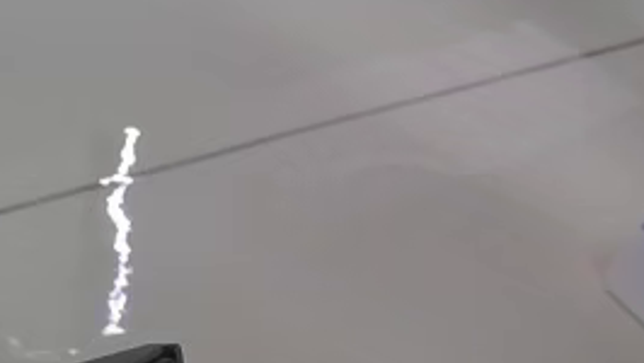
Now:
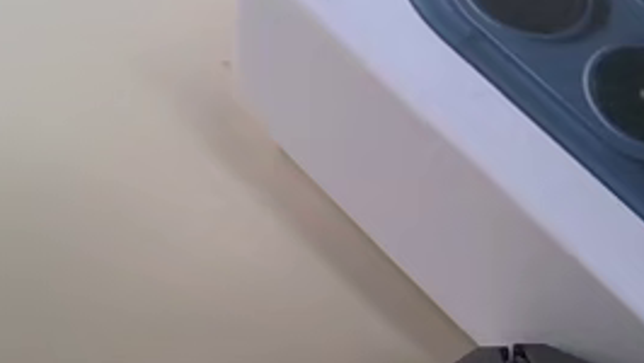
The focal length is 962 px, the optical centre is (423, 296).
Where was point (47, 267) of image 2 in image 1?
[504, 335]
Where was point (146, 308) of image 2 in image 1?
[559, 362]
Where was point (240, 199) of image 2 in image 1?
[593, 309]
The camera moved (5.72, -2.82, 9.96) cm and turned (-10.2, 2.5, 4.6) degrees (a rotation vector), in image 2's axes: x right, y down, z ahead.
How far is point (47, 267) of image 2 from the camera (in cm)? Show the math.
Match in image 1: (504, 335)
Lens distortion: small
Without the rotation = (504, 335) rotated by (10.2, -2.5, -4.6) degrees = (458, 158)
Parallax in x = 458 - 47 = 411 px
Pixels from centre = 458 - 423 = 35 px
Depth = (focal length * move right - pixels from centre * move ahead) / parallax = (962 * 5.72 - 35 * 9.96) / 411 = (5502.64 - 348.6) / 411 = 5154.04 / 411 = 12.5 cm
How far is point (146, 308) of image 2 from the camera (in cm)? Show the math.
Match in image 1: (559, 362)
Lens distortion: small
Without the rotation = (559, 362) rotated by (10.2, -2.5, -4.6) degrees = (515, 181)
Parallax in x = 515 - 146 = 369 px
Pixels from centre = 515 - 423 = 92 px
Depth = (focal length * move right - pixels from centre * move ahead) / parallax = (962 * 5.72 - 92 * 9.96) / 369 = (5502.64 - 916.32) / 369 = 4586.32 / 369 = 12.4 cm
